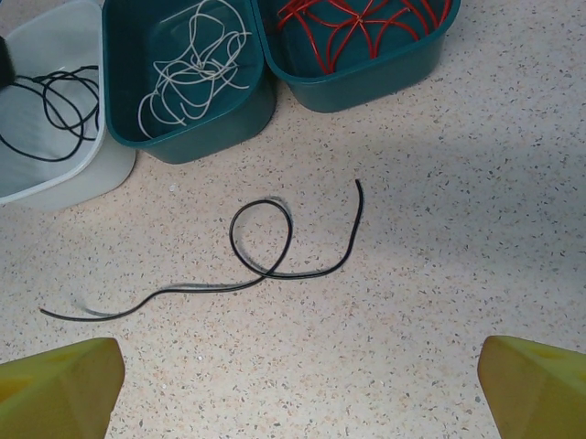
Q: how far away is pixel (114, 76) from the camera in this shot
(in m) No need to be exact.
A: 0.37 meters.
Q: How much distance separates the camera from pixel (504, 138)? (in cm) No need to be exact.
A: 30 centimeters.
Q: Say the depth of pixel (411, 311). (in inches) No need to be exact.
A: 11 inches.
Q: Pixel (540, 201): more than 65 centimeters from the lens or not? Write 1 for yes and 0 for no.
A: 0
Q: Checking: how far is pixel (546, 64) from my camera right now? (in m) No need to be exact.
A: 0.31 meters.
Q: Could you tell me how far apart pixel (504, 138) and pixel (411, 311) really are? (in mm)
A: 164 millimeters.
